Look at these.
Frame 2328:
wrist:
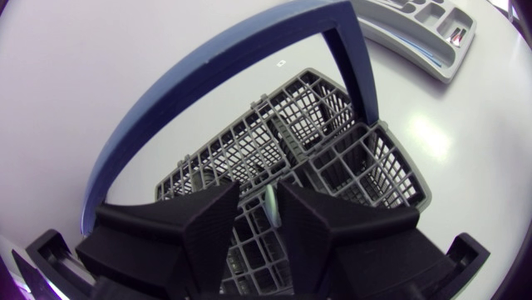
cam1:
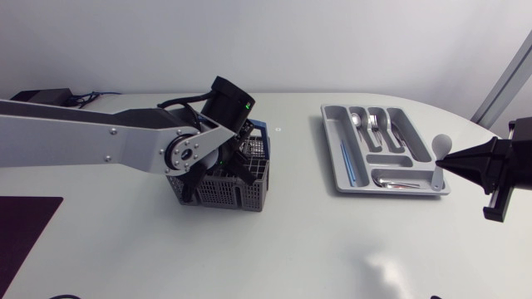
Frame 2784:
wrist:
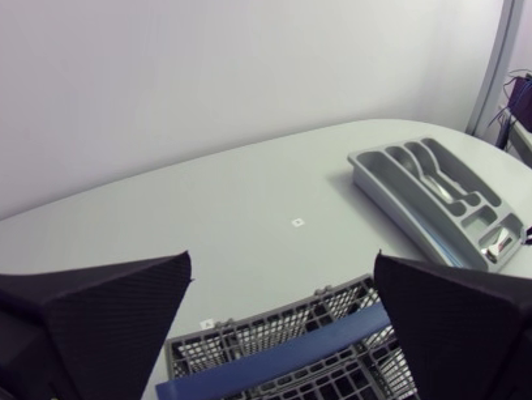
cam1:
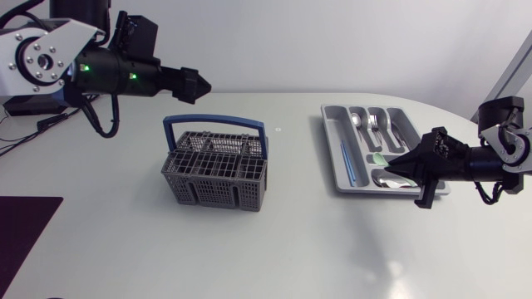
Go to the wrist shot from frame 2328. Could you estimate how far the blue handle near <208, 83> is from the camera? Approximately 54 mm.
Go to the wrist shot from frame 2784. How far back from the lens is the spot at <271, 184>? Roughly 581 mm.
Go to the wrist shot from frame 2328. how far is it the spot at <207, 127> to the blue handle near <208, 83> Estimated: 351 mm.
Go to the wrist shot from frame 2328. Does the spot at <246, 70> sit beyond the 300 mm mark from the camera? yes
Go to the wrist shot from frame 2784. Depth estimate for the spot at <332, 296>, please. 273 mm from the camera.
